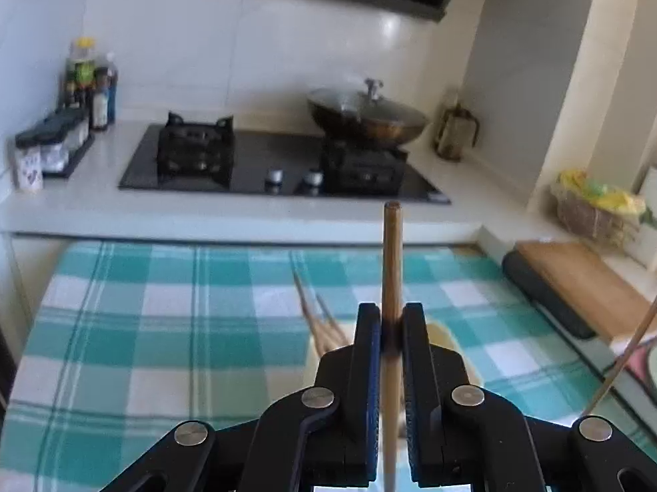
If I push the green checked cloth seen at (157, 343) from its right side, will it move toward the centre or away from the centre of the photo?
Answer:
Away from the centre.
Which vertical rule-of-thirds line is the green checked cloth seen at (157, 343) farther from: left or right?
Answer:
Right.
